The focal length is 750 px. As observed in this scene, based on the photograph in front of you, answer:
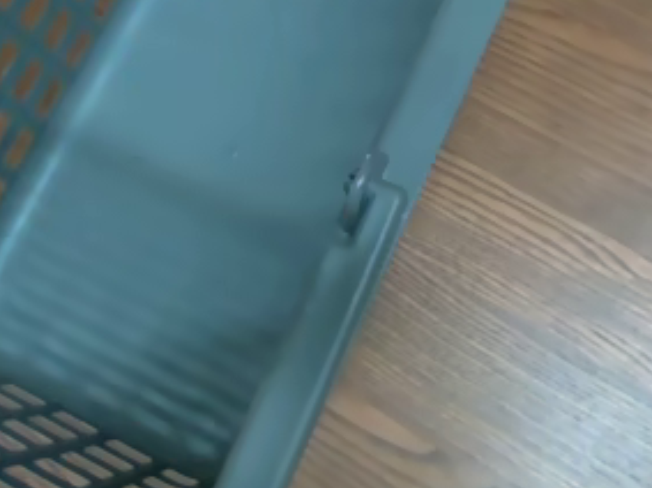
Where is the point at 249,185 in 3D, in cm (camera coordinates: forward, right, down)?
(46.5, -4.6, -3.7)

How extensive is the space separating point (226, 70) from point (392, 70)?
0.353 feet

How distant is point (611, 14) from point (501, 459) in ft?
0.97

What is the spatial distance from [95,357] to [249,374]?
94 mm

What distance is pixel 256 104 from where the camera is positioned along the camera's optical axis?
476 millimetres

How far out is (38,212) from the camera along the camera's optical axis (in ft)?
1.58

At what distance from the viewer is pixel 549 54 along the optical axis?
0.48 metres

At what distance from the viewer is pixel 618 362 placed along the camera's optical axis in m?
0.43

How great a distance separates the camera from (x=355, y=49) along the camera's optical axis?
1.554 feet

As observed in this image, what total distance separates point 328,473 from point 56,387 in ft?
0.55

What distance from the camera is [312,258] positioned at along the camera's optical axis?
1.476 feet

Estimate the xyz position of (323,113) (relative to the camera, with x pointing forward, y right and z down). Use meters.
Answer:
(0.468, -0.001, -0.082)

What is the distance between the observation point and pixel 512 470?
1.416ft

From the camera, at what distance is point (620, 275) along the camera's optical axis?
44.4 centimetres

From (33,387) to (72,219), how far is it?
10.4cm

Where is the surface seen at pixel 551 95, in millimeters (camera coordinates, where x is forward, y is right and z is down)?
(475, 147, -97)

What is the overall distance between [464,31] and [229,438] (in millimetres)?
299

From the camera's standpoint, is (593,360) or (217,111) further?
(217,111)

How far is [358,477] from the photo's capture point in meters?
0.44

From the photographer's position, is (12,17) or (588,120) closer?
(12,17)

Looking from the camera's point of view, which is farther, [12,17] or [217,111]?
[217,111]
